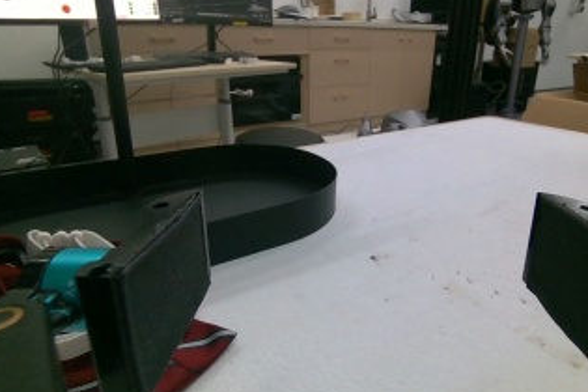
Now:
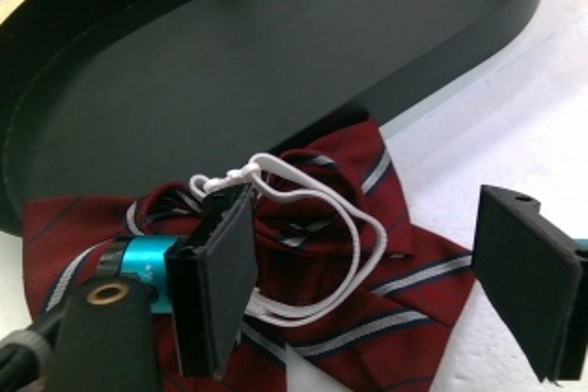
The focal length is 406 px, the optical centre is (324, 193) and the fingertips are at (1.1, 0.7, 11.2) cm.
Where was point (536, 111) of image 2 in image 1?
[308, 268]
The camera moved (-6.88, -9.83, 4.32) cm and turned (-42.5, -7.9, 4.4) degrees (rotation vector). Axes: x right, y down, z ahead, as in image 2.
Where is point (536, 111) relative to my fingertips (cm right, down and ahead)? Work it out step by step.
In image 1: (308, 268)
Lens distortion: small
With the camera's turn undone = (308, 268) rotated by (42.5, 7.9, -4.4) degrees = (362, -63)
Disparity in x = 362 - 536 = -174 px
Pixels from centre = 362 - 324 = 38 px
Depth = (focal length · move right - pixels from centre · move ahead) / disparity = (406 · (-6.88) - 38 · 4.32) / (-174) = (-2793.28 - 164.16) / (-174) = -2957.44 / (-174) = 17.0 cm
Right of the camera = (x - centre x) · depth / focal length = (536 - 324) · 17.0 / 406 = 8.9 cm
Down from the camera = (y - centre y) · depth / focal length = (111 - 193) · 17.0 / 406 = -3.4 cm
From the fingertips = (right, down, depth) - fingertips = (8.9, -3.4, 17.0) - (1.1, 0.7, 11.2) = (7.8, -4.1, 5.8) cm
Is that point where the fingertips would close? no
